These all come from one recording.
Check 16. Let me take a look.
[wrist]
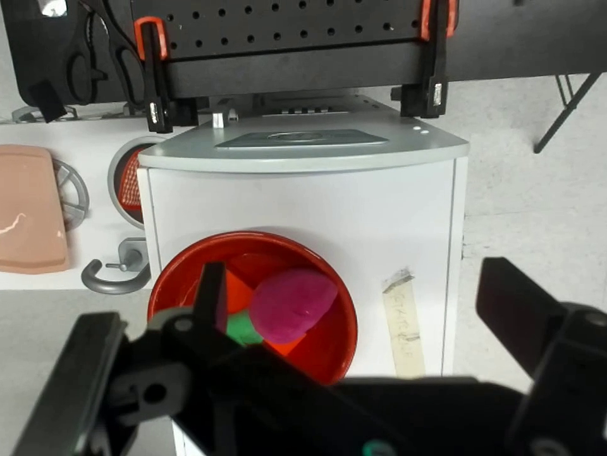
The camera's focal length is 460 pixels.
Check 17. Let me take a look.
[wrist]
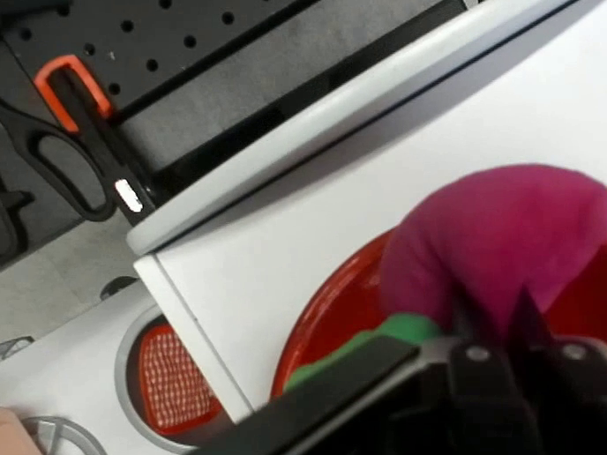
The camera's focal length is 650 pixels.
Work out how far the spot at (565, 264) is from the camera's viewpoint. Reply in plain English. The camera is 15.6 cm from the spot at (565, 264).
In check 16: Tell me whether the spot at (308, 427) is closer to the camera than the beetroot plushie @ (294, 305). Yes
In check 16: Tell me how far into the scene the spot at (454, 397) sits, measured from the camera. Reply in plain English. Close to 8.9 cm.
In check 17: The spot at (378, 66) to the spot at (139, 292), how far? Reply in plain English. It's about 50.9 cm.
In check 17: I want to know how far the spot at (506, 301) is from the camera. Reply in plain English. Around 15.0 cm.
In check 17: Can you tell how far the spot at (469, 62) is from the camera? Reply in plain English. Around 26.5 cm.
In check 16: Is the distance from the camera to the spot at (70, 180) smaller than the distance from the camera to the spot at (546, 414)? No
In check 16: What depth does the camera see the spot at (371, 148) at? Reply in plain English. 33.6 cm from the camera.
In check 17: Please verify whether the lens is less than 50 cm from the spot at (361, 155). Yes
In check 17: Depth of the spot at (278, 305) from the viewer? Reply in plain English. The spot at (278, 305) sits about 27.0 cm away.
